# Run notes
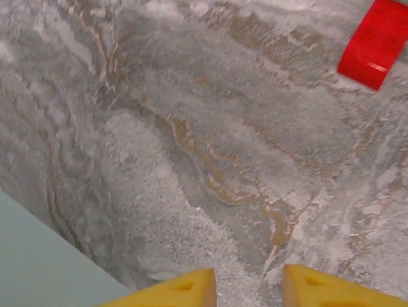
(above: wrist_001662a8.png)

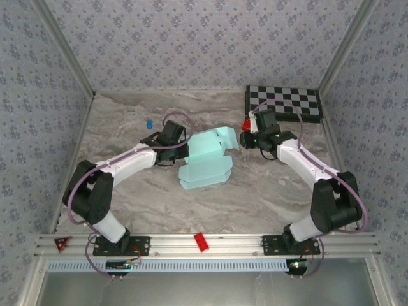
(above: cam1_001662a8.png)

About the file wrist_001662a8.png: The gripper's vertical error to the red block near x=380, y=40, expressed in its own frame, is 4.9 cm up.
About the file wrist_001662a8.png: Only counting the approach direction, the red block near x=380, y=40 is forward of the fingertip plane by 15.4 cm.
